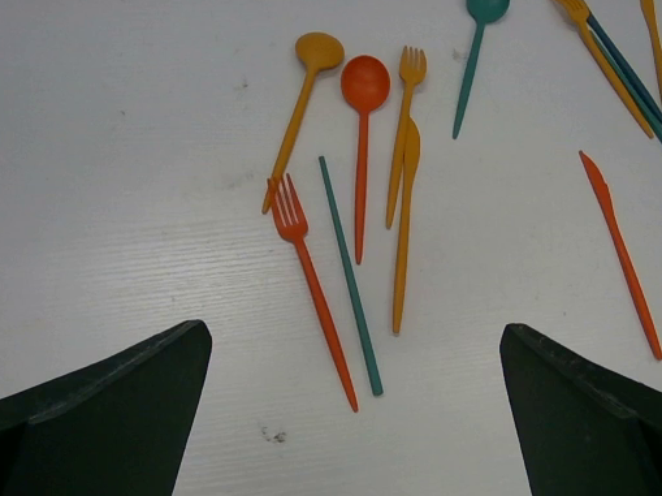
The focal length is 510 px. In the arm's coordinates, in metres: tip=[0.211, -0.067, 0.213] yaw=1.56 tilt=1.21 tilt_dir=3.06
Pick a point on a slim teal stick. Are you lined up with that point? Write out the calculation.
Slim teal stick: pixel (373, 376)
Going straight down, the gripper lands at: (310, 397)
Error right in the image ≈ 0.043 m
Error up in the image ≈ 0.014 m
Image right, in the arm's axes = (cos(yaw), sin(yaw)) = (cos(1.56), sin(1.56)) = (0.011, 1.000)
Image up, in the arm's axes = (-sin(yaw), cos(yaw)) = (-1.000, 0.011)
Move = error right * image right + error up * image up = 0.043 * (0.011, 1.000) + 0.014 * (-1.000, 0.011) = (-0.014, 0.043) m
Goal = tip + move = (0.211, -0.067) + (-0.014, 0.043) = (0.197, -0.024) m
Length of the move = sqrt((-0.014)^2 + 0.043^2) = 0.045 m
Lined up (within 0.02 m)? 0.045 >= 0.02, so no
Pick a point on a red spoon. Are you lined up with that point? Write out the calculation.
Red spoon: pixel (366, 77)
Going straight down, the gripper lands at: (310, 397)
Error right in the image ≈ 0.032 m
Error up in the image ≈ 0.250 m
Image right, in the arm's axes = (cos(yaw), sin(yaw)) = (cos(1.56), sin(1.56)) = (0.011, 1.000)
Image up, in the arm's axes = (-sin(yaw), cos(yaw)) = (-1.000, 0.011)
Move = error right * image right + error up * image up = 0.032 * (0.011, 1.000) + 0.250 * (-1.000, 0.011) = (-0.250, 0.035) m
Goal = tip + move = (0.211, -0.067) + (-0.250, 0.035) = (-0.039, -0.032) m
Length of the move = sqrt((-0.250)^2 + 0.035^2) = 0.252 m
Lined up (within 0.02 m)? 0.252 >= 0.02, so no
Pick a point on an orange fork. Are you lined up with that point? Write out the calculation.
Orange fork: pixel (290, 220)
Going straight down, the gripper lands at: (310, 397)
Error right in the image ≈ -0.020 m
Error up in the image ≈ 0.126 m
Image right, in the arm's axes = (cos(yaw), sin(yaw)) = (cos(1.56), sin(1.56)) = (0.011, 1.000)
Image up, in the arm's axes = (-sin(yaw), cos(yaw)) = (-1.000, 0.011)
Move = error right * image right + error up * image up = -0.020 * (0.011, 1.000) + 0.126 * (-1.000, 0.011) = (-0.126, -0.019) m
Goal = tip + move = (0.211, -0.067) + (-0.126, -0.019) = (0.085, -0.086) m
Length of the move = sqrt((-0.126)^2 + (-0.019)^2) = 0.127 m
Lined up (within 0.02 m)? 0.127 >= 0.02, so no
